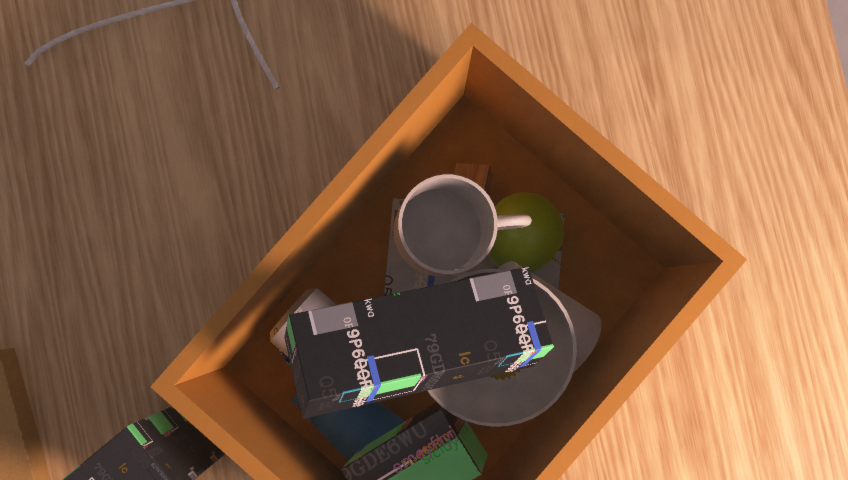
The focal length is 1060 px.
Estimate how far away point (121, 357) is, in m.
1.084
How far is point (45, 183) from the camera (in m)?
1.093
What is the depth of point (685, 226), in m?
0.870
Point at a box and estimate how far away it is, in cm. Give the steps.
Pixel: (415, 341)
Edges: (407, 291), (429, 389)
Size in pixels = sqrt((429 - 407)**2 + (389 - 291)**2) = 100 px
Actual size ~ 8.4 cm
Depth = focal length * actual size / size in pixels = 1060 * 8.4 / 100 = 89.0 cm
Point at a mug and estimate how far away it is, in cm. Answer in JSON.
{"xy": [449, 225], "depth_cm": 100.3}
